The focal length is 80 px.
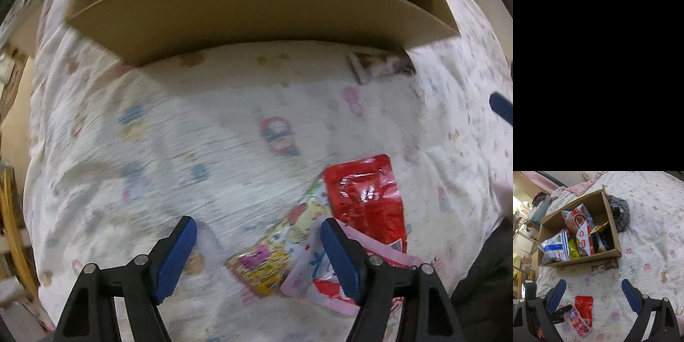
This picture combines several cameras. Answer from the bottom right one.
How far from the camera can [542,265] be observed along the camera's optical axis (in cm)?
23.0

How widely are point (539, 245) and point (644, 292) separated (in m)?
0.340

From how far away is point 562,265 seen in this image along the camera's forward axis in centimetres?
27.7

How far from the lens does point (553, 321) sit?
120mm

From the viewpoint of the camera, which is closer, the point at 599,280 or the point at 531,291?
the point at 531,291

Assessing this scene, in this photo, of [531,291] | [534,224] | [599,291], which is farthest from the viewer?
[534,224]

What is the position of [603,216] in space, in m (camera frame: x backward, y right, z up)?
(-0.278, 0.022, 0.151)

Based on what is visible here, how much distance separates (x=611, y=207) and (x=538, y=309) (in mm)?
320

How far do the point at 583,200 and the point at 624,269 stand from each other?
0.773 feet

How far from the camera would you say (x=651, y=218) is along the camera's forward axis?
21.0 centimetres

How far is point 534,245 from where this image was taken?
2070 millimetres

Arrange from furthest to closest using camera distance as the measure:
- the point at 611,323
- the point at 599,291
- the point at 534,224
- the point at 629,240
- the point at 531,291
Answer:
the point at 534,224 → the point at 629,240 → the point at 599,291 → the point at 611,323 → the point at 531,291

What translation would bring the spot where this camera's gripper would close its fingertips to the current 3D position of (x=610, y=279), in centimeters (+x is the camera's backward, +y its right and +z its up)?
(-7.7, 3.8, -1.9)

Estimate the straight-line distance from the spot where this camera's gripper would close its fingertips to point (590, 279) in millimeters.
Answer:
108

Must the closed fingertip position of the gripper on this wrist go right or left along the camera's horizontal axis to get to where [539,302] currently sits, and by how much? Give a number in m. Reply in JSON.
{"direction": "left", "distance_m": 0.051}

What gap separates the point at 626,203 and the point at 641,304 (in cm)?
32.1

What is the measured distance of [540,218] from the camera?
47.4 cm

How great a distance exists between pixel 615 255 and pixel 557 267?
0.801ft

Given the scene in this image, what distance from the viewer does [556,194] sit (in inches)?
23.19

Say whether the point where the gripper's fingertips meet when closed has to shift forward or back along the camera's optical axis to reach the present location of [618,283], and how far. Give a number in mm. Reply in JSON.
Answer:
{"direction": "forward", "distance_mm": 62}

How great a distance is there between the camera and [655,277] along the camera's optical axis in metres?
0.152

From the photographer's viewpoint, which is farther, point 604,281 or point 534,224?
point 534,224

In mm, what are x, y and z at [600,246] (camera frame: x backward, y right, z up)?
(-205, 6, 25)

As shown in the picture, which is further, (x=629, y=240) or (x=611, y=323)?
(x=629, y=240)

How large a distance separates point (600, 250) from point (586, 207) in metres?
0.160

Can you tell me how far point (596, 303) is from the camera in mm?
191

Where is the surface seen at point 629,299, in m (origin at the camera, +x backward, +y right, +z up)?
(-0.084, 0.038, -0.052)
